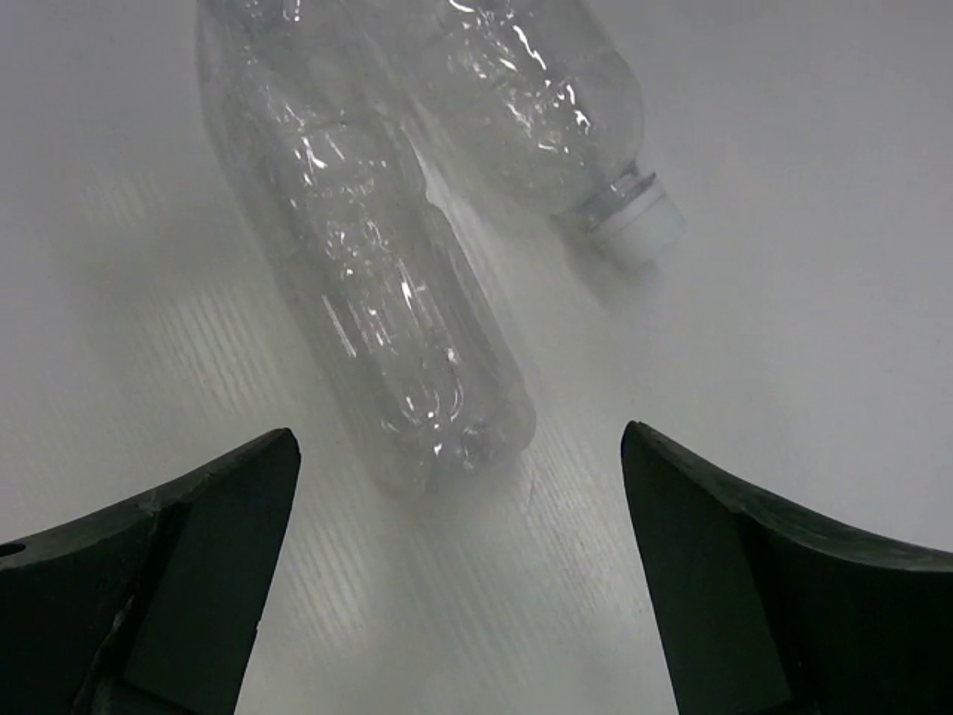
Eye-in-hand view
Which of the cap seen at (649, 224) or the bottle seen at (524, 81) survives longer if the picture is cropped upward from its bottom?

the bottle

Suppose you tipped the photo onto its side so its top edge faced right. Which of the bottle seen at (524, 81) or the cap seen at (649, 224) would sit nearer the left edge?

the cap

